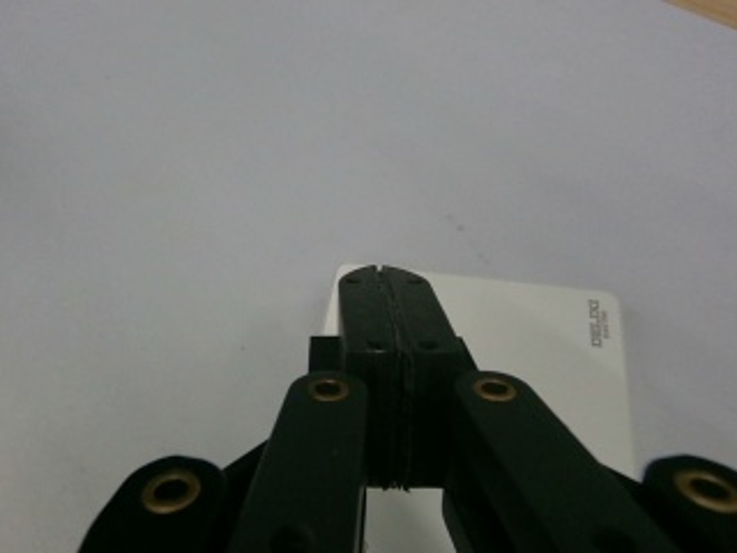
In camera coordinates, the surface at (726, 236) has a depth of 18.7 centimetres.
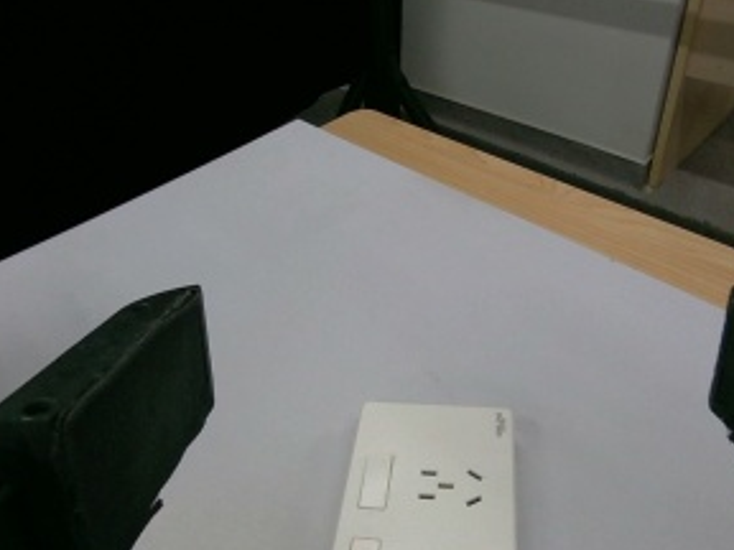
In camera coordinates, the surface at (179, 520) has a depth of 30.7 centimetres.
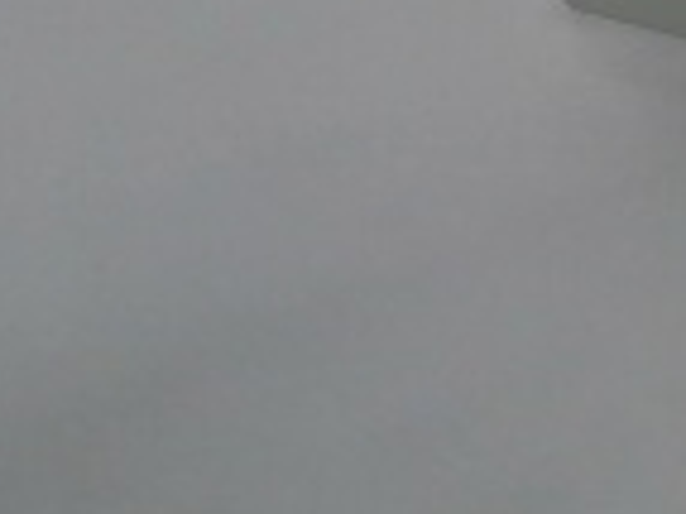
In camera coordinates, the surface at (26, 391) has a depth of 19.6 centimetres.
